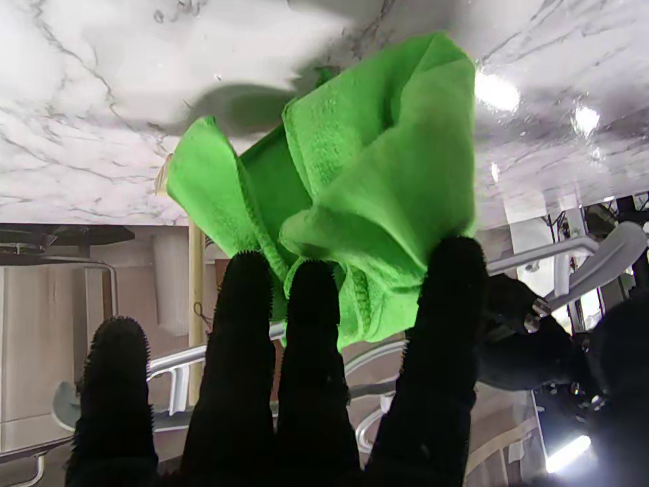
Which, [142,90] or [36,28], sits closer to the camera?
[36,28]

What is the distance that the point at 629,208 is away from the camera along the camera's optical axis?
976mm

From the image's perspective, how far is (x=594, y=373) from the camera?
29.6 centimetres

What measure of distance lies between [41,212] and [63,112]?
9.75 inches

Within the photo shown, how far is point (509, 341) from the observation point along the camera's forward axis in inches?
11.41

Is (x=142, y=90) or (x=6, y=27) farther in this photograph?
(x=142, y=90)

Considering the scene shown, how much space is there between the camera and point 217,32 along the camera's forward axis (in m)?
0.19

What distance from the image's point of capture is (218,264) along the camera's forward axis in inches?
24.77

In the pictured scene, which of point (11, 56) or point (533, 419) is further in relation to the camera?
point (533, 419)

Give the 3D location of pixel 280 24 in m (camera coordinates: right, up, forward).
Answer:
(-0.024, 0.116, 0.195)

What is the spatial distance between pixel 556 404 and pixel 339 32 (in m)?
0.34

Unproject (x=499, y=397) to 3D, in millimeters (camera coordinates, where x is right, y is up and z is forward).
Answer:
(531, -467, 1132)

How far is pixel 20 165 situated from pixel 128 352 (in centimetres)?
29.6

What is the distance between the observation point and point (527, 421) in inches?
46.71

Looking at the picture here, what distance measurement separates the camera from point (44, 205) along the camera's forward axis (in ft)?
1.32

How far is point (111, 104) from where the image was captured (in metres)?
0.24

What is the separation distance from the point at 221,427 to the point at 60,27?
0.20m
